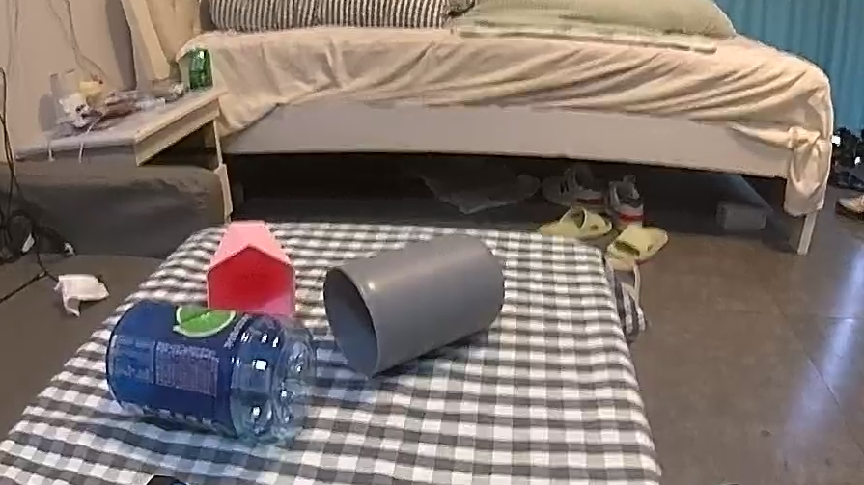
Would choosing the plain grey cup @ 392,306 be an error if the request was for whichever of the plain grey cup @ 392,306 and the blue bottle @ 226,371 is further left in the image?
[1] yes
[2] no
Answer:
[1]
Which sits closer to the frame's right border: the plain grey cup @ 392,306 or the blue bottle @ 226,371?
[1] the plain grey cup
[2] the blue bottle
Answer:
[1]
